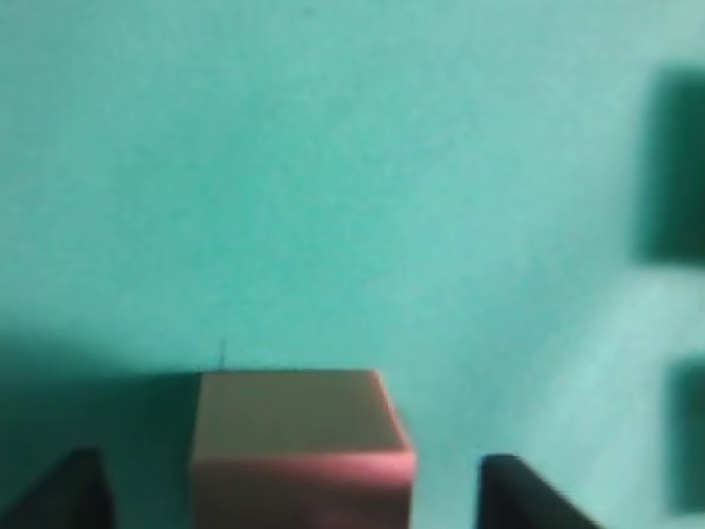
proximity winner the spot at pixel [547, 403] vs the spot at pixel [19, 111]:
The spot at pixel [19, 111].
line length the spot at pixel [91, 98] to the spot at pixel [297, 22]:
34 mm.
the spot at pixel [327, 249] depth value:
130 mm.
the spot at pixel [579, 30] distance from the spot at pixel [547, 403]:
64 mm.
